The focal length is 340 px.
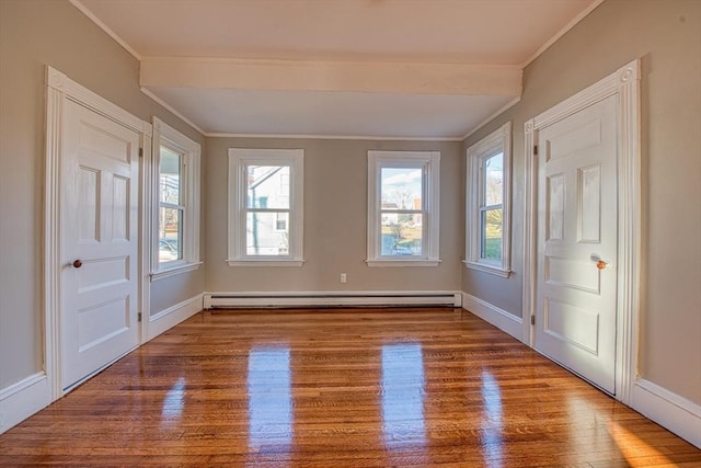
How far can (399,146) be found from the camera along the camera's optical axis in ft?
14.9

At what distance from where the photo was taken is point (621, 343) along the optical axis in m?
2.07

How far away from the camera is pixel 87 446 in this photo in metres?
1.65

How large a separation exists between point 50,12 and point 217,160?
2.44m

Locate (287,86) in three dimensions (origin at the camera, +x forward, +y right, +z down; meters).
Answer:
(3.03, -0.56, -1.32)

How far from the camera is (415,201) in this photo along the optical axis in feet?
15.3

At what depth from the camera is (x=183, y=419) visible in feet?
6.16

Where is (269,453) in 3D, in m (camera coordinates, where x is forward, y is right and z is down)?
(1.60, -0.38, 1.03)

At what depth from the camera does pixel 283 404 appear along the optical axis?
203 centimetres

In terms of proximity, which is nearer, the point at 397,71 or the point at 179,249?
the point at 397,71

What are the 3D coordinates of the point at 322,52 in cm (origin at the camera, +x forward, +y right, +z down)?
(290, -24, -155)

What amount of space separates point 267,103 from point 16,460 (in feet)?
9.87

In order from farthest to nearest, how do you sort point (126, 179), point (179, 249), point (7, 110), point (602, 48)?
point (179, 249)
point (126, 179)
point (602, 48)
point (7, 110)

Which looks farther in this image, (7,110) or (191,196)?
(191,196)

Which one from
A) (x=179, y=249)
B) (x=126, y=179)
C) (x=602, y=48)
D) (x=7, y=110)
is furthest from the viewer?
(x=179, y=249)

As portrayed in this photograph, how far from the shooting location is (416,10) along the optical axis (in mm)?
2348

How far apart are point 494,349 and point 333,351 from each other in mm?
1412

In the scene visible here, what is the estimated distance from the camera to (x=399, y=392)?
2.18 meters

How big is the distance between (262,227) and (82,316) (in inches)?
94.8

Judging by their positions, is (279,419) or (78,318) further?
(78,318)

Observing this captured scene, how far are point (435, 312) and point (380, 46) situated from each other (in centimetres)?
304

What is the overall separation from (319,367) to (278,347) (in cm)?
57

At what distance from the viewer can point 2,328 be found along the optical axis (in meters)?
1.77
